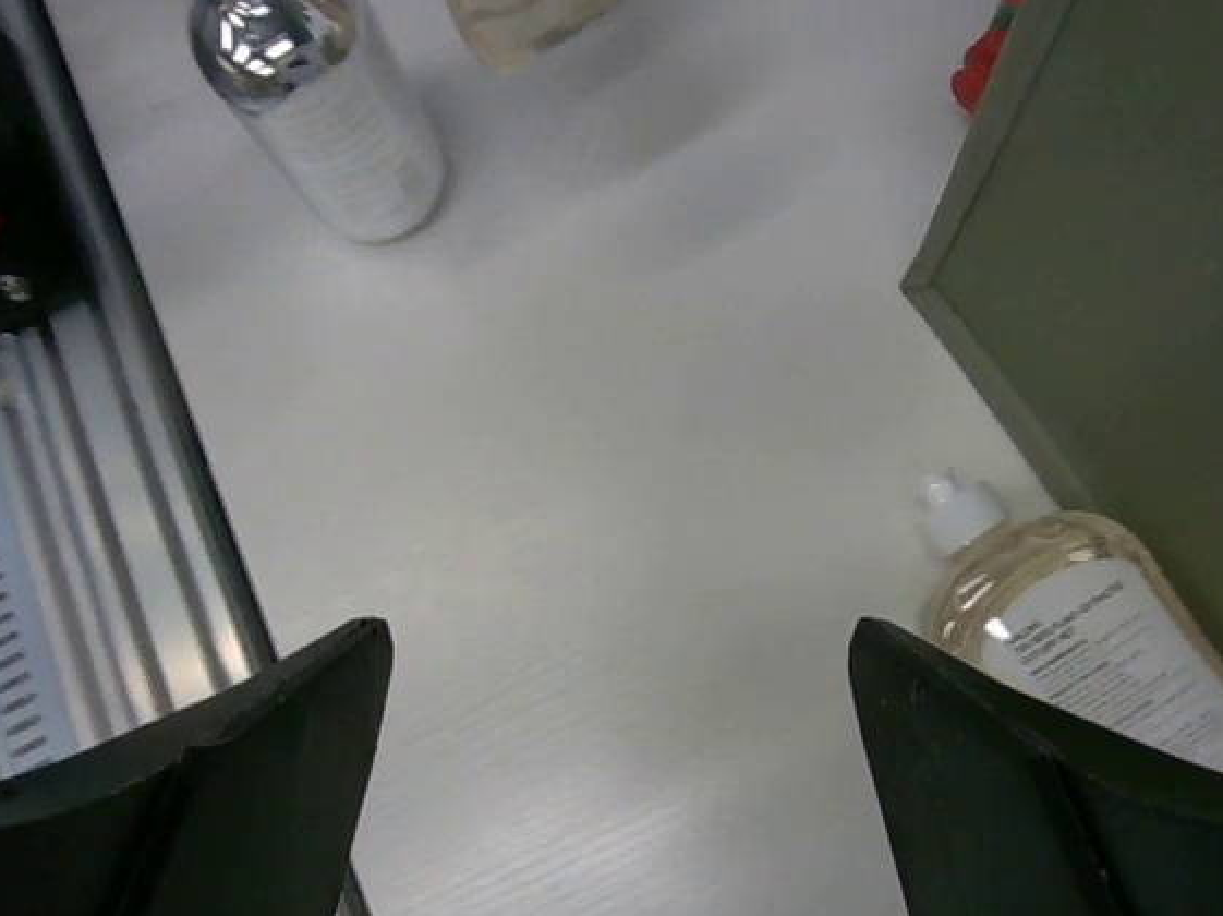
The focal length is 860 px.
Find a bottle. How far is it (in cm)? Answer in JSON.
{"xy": [304, 66], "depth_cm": 33.0}
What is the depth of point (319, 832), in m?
0.118
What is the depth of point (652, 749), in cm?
35.9
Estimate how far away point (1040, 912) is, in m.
0.082
